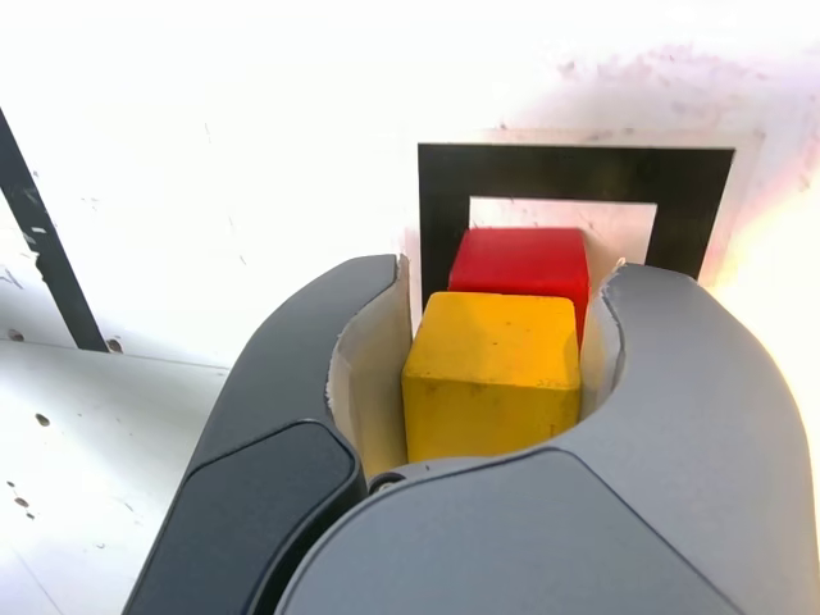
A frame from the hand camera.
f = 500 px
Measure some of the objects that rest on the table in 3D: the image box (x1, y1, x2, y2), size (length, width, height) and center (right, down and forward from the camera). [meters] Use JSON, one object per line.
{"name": "red block", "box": [448, 228, 589, 346], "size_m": [0.038, 0.013, 0.045], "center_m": [0.035, -0.014, 0.159]}

